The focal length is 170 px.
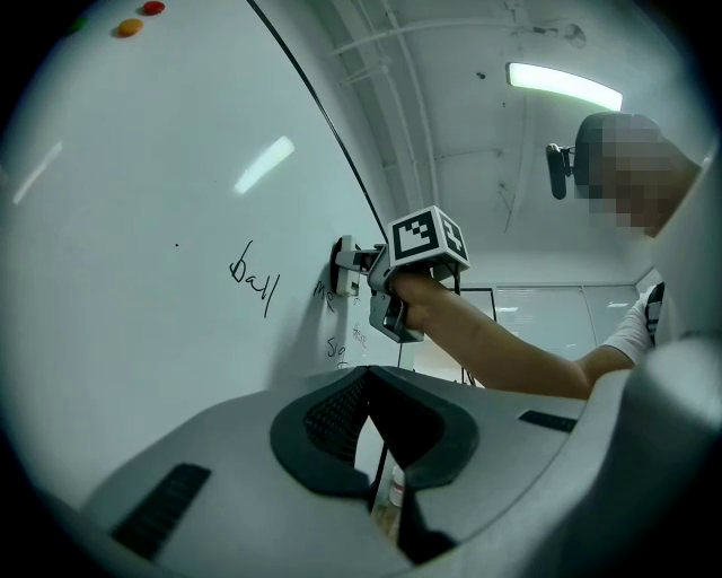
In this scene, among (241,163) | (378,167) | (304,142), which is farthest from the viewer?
(378,167)

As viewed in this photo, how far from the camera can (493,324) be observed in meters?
0.16

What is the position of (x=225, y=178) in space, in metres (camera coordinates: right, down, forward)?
(-0.146, -0.113, 0.133)

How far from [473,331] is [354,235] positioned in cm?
30.9

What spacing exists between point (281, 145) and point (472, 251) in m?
2.44

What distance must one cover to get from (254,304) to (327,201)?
222mm

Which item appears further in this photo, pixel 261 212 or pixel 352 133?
pixel 352 133

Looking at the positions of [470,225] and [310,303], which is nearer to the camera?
[310,303]

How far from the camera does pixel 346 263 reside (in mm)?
266

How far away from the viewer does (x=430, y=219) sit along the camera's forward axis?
17.8 cm

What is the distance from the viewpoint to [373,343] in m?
0.47

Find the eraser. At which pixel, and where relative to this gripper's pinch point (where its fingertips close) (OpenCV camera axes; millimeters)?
[348, 287], offset (-34, -50, 185)

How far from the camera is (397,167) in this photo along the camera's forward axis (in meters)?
1.79

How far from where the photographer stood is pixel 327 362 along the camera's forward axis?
282 mm

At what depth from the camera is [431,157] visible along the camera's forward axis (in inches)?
59.72

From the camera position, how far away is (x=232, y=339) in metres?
0.15

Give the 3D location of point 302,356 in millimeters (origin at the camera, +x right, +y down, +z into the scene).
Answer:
(-88, 104, 231)
